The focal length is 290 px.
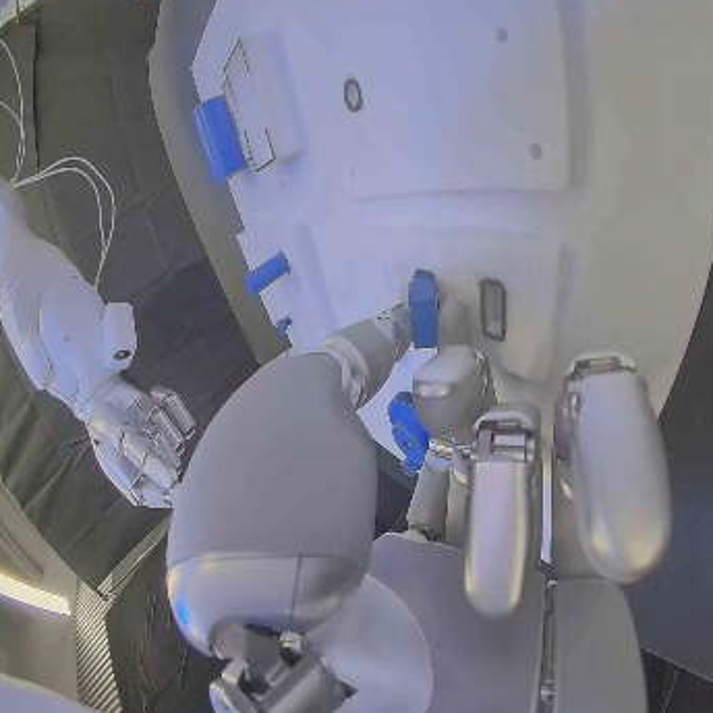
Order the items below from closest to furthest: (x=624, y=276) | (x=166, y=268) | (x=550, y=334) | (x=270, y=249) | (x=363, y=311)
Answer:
1. (x=624, y=276)
2. (x=550, y=334)
3. (x=363, y=311)
4. (x=270, y=249)
5. (x=166, y=268)

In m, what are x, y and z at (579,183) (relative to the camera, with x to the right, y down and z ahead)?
(0.069, -0.046, 0.066)

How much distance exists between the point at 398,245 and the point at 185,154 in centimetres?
47.5

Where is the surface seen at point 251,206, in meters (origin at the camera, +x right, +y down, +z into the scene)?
(-0.112, -0.127, 0.277)

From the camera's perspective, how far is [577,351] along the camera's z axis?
92 millimetres

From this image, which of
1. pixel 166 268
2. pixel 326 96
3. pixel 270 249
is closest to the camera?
pixel 326 96

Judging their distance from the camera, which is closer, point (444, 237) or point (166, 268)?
point (444, 237)

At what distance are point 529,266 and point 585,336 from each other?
33 millimetres

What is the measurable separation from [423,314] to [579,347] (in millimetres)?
68

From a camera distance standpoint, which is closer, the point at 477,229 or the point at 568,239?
the point at 568,239

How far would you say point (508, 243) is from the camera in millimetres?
92

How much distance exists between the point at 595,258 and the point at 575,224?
0.012 m

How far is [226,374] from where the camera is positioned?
127.6cm

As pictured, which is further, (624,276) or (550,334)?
(550,334)

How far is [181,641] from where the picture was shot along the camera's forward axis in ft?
2.177

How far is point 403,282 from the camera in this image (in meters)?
0.151

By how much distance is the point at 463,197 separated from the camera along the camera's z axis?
0.104 m

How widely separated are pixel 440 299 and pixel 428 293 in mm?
13

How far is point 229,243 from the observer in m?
0.420

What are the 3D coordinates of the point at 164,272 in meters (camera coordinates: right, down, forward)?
(-0.733, -0.260, 0.941)

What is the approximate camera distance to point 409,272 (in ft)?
0.469

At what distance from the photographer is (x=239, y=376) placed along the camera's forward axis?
1.309 metres

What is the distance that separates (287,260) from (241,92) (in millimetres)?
116
